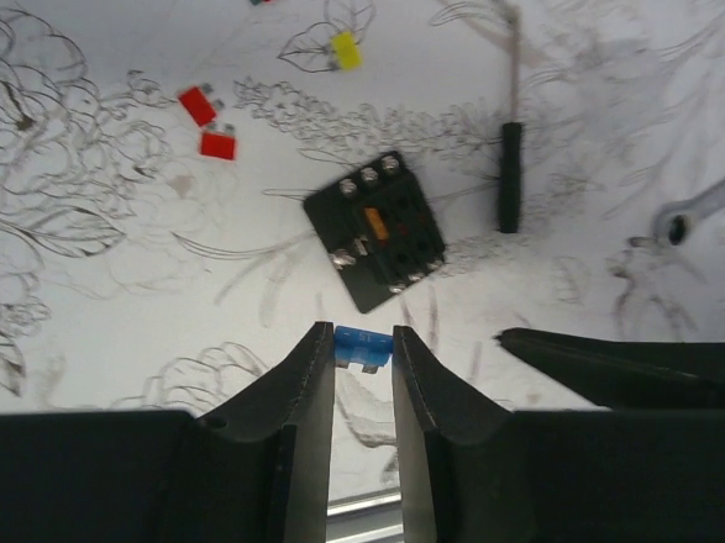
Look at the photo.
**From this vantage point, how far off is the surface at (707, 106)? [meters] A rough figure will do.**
around 0.38 meters

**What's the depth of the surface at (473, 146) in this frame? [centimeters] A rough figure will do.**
around 32 centimeters

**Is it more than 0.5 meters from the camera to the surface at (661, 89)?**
no

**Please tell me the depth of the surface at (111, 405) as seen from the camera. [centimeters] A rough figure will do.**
around 28 centimeters

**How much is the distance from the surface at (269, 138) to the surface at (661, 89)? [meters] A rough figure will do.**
around 0.30 meters

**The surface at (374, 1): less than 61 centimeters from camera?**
yes

